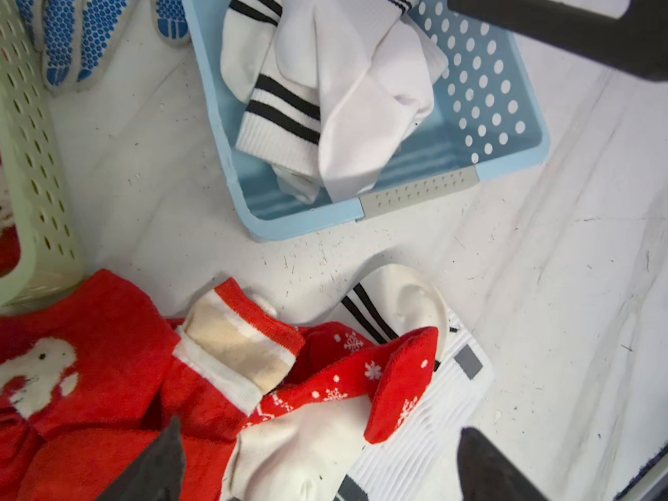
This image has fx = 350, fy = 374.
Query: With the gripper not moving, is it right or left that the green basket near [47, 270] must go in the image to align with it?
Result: right
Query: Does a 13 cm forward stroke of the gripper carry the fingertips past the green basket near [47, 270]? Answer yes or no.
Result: yes
